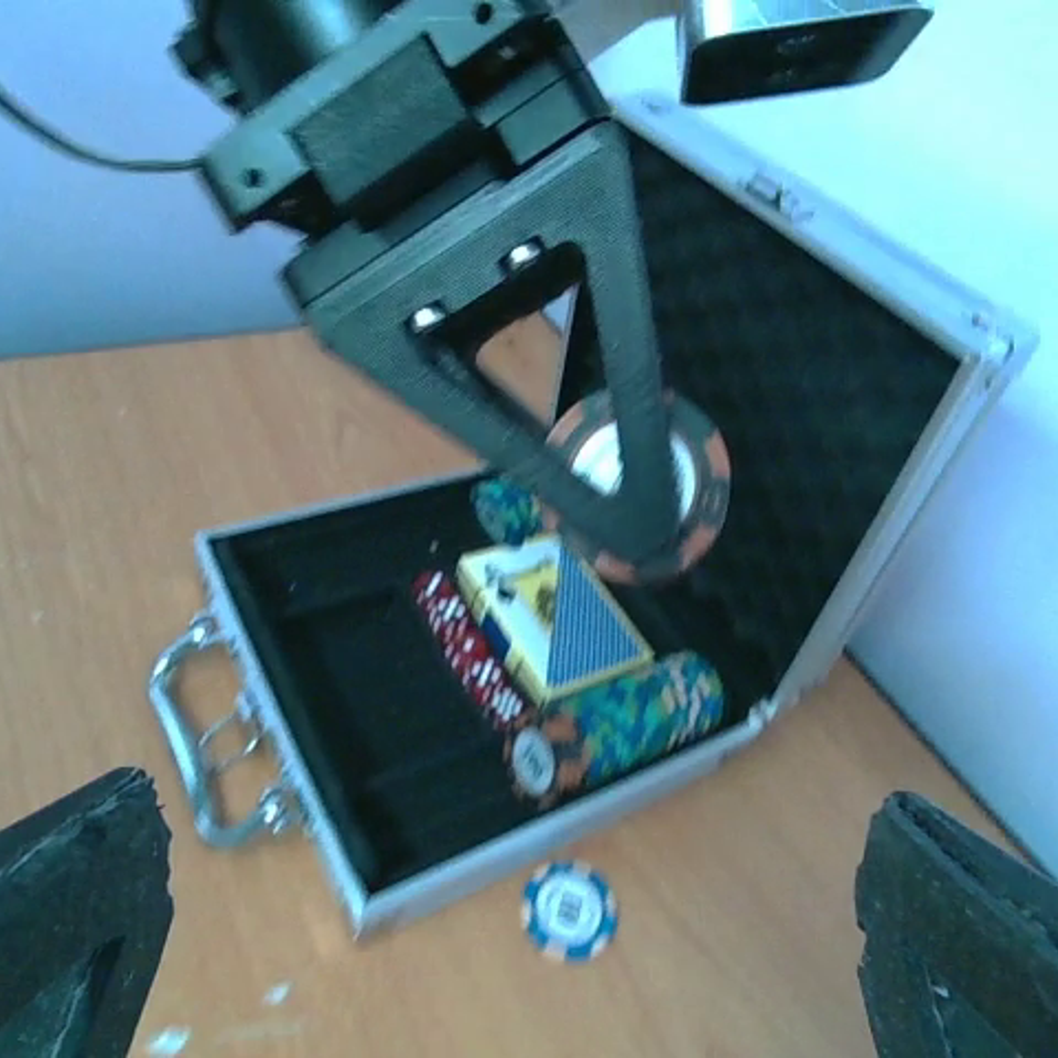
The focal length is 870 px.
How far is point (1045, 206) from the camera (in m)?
0.362
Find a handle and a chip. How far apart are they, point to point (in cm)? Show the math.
Handle: at (270, 816), depth ≈ 33.5 cm
Chip: at (567, 902), depth ≈ 35.8 cm
Gap across the image ≈ 12.5 cm
Depth gap = 35.8 - 33.5 = 2.3 cm
Total distance = sqrt(gap across the image^2 + depth gap^2) = sqrt(12.5^2 + 2.3^2) = 12.7 cm
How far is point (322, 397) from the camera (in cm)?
57.0
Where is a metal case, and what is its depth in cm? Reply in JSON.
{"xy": [944, 351], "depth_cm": 27.4}
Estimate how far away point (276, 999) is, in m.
0.313
